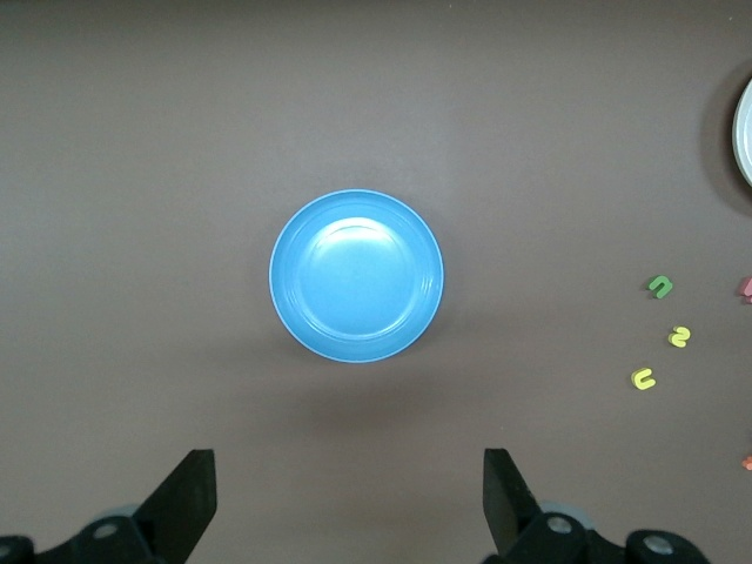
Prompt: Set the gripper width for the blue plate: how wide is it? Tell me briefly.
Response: About 198 mm across.

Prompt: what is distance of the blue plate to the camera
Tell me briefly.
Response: I'd say 533 mm.

